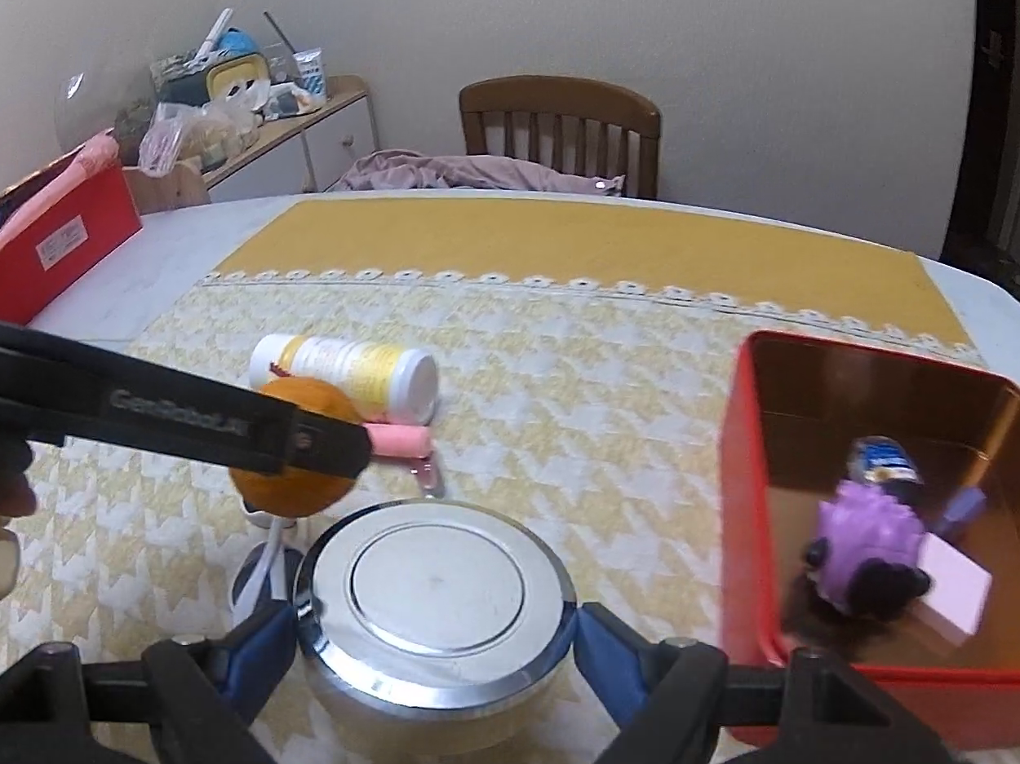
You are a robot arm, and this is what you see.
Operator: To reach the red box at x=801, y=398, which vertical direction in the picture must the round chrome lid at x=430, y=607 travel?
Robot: Up.
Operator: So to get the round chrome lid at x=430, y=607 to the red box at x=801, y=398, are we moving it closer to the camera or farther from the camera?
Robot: Farther.
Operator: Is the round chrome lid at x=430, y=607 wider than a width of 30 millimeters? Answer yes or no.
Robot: Yes.
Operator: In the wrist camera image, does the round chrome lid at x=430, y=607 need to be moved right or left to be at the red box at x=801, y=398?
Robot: Right.
